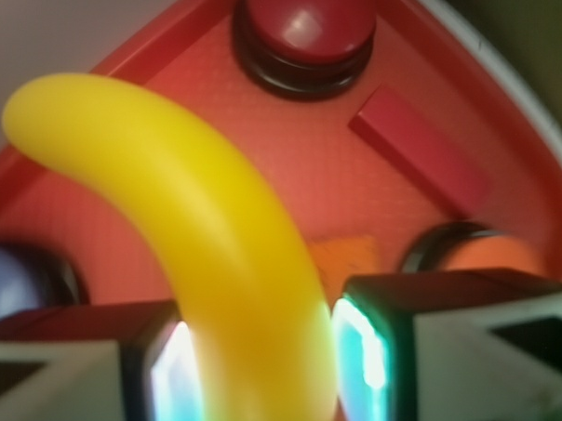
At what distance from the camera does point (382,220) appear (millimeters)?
About 194 mm.
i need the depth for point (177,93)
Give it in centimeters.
It's roughly 18.3 cm from the lens.
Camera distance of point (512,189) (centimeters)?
The camera is 21.2 cm from point (512,189).
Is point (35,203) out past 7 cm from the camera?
Yes.
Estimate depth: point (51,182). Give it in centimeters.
17.1 cm from the camera.
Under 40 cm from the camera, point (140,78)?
Yes.
